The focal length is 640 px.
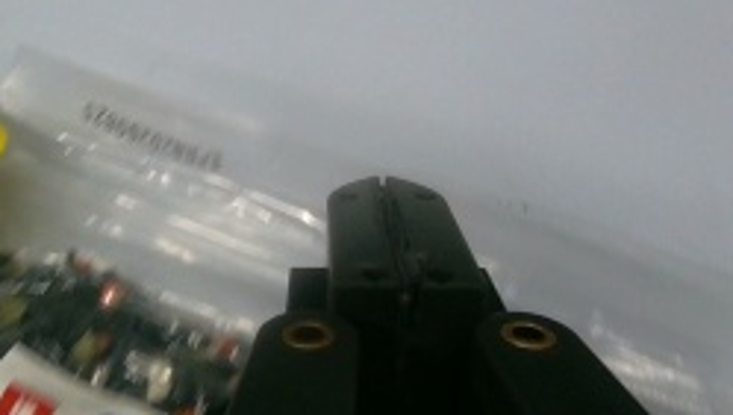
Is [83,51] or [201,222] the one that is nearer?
[201,222]

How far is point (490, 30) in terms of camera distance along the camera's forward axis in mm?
198

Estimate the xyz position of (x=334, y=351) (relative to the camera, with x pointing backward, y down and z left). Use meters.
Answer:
(-0.071, 0.016, 0.004)

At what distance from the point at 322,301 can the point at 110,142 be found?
0.120m

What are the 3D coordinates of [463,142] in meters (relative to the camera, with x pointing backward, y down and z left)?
(-0.178, -0.018, -0.026)

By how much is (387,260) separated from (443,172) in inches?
3.58

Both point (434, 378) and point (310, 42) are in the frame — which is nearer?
point (434, 378)

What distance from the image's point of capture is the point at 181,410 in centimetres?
13.1

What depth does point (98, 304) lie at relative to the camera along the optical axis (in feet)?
0.486

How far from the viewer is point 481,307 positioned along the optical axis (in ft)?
0.269

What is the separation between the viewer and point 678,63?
0.625 ft

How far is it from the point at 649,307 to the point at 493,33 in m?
0.091

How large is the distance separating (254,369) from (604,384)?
3.6 cm

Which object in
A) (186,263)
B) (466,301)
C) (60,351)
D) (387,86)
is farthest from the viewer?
(387,86)

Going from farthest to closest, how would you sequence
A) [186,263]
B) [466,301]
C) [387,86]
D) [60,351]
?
[387,86], [186,263], [60,351], [466,301]

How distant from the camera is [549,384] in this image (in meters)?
0.068

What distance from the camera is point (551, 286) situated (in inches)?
6.25

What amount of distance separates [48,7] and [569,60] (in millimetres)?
168

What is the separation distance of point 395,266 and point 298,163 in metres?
0.096

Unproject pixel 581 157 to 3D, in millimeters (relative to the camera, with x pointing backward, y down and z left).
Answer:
(-176, -13, -57)

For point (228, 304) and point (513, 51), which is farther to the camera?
point (513, 51)

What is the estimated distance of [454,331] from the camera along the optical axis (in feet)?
0.266

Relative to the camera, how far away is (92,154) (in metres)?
0.178
